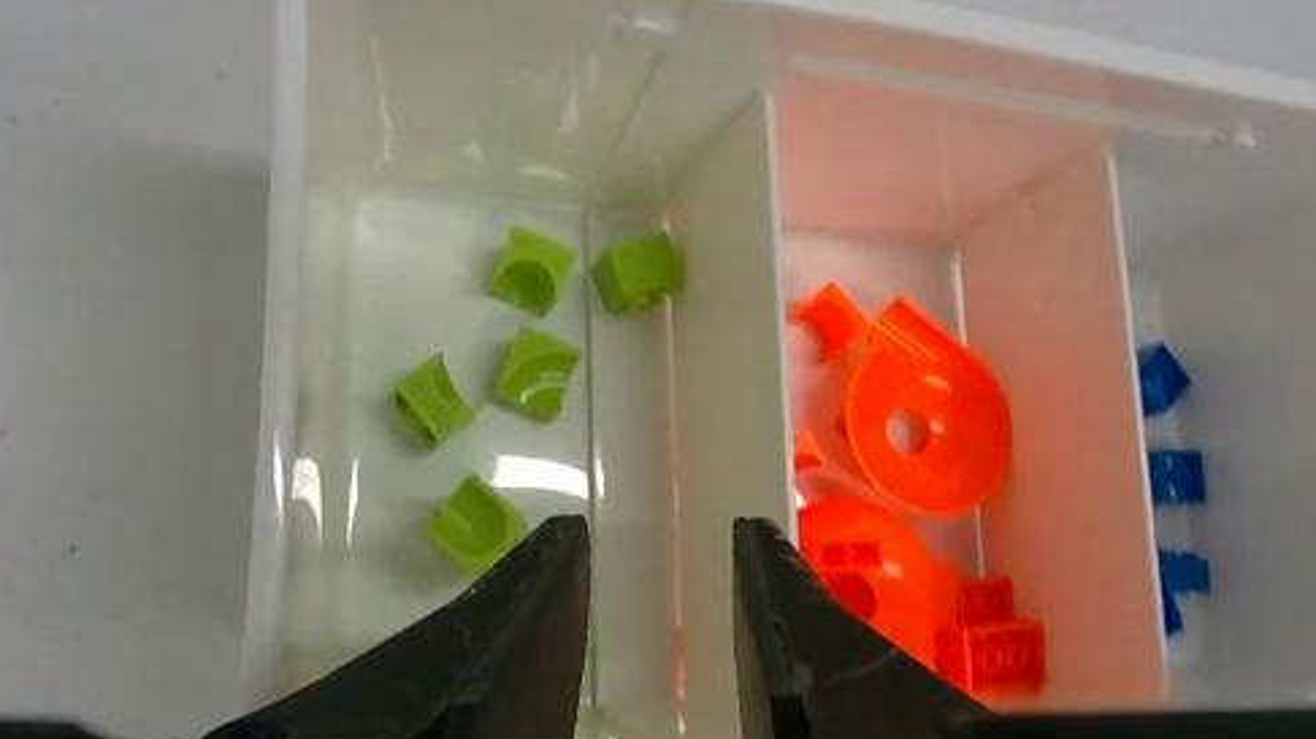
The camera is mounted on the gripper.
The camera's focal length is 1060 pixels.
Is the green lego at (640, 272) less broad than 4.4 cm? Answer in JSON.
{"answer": true}

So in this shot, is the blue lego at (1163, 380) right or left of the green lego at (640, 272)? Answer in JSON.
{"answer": "right"}

